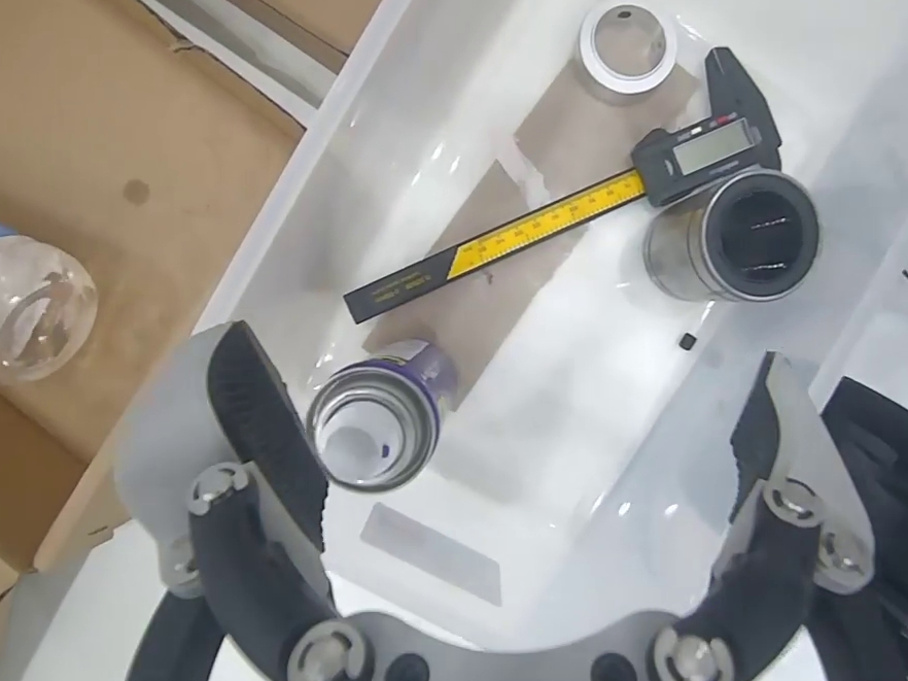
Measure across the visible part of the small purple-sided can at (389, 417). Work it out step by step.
Physical span ~ 4.1 cm
Edge pixels: (362, 359), (416, 475)
Span in the image = sqrt((416 - 362)**2 + (475 - 359)**2) = 128 px
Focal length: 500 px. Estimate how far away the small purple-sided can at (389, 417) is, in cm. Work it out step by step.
Distance = focal length * physical span / span in the image = 500 * 4.1 / 128 = 16.0 cm
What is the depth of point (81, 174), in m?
0.24
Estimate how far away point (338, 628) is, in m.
0.06
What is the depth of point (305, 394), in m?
0.26
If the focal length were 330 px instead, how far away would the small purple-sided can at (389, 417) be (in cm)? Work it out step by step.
Distance = focal length * physical span / span in the image = 330 * 4.1 / 128 = 10.6 cm
